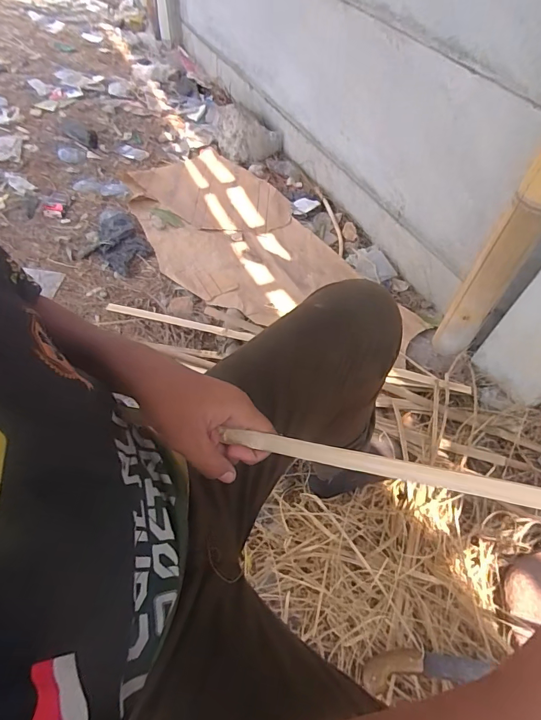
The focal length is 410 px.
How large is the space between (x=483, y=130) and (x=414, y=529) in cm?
86.6

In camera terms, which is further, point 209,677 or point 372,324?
point 372,324

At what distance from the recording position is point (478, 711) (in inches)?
9.78

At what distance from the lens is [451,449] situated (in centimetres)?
90.9

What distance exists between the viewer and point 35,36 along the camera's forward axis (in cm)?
204.6

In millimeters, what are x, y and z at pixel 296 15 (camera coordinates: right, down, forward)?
(87, -1134, 1356)

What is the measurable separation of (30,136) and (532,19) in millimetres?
1569

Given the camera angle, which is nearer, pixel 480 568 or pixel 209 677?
pixel 209 677

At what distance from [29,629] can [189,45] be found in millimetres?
2640

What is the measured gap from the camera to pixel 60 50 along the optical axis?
2029 millimetres

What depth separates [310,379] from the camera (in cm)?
47.4

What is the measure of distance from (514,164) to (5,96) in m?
1.904

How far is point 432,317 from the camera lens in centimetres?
120.7

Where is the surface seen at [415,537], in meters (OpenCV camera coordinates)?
(0.273, 0.334, 0.775)

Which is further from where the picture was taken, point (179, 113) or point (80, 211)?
point (179, 113)

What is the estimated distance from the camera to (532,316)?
892mm

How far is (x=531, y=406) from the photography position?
963 mm

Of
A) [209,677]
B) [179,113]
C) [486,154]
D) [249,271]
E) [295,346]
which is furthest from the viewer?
[179,113]

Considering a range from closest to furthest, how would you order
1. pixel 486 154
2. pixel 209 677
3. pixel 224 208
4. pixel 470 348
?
pixel 209 677, pixel 486 154, pixel 470 348, pixel 224 208

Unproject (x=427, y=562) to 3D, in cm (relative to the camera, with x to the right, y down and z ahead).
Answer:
(28.2, 36.5, 74.2)

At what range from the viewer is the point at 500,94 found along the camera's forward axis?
0.845 meters

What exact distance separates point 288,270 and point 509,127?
64.4cm

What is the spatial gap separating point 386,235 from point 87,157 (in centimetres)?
112.0
